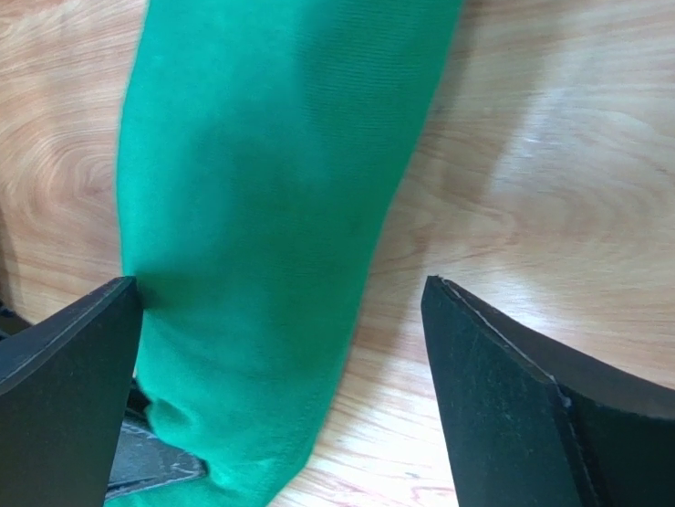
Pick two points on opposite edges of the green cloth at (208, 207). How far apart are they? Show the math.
Real size ≈ 7.2 cm
Opposite edges: (117, 180), (371, 255)
Size in pixels = √((371 − 117)² + (255 − 180)²) = 265 px
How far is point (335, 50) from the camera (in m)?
0.13
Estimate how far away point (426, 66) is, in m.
0.14
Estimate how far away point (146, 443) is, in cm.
18.5
